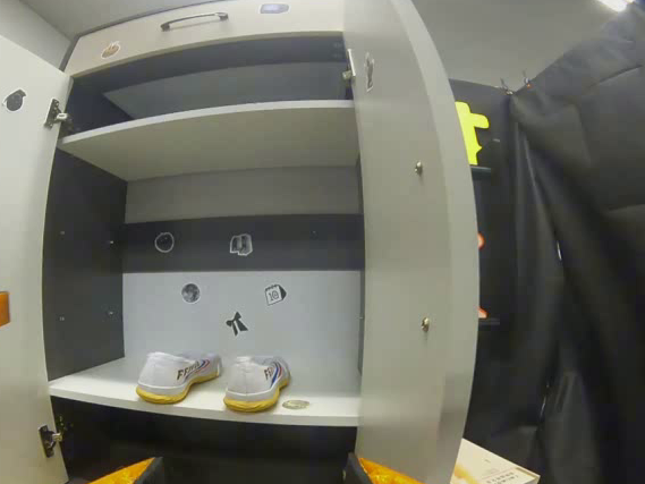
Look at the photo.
the spot at (203, 433) range from camera:
605 mm
point-to-point distance the spot at (243, 330)–the spot at (203, 433):
262 mm
viewer distance to the book seen at (492, 474):
558 mm
farther from lens, the spot at (215, 319) or the spot at (516, 144):
the spot at (516, 144)
less depth (the spot at (34, 444) vs the spot at (283, 156)):
the spot at (34, 444)
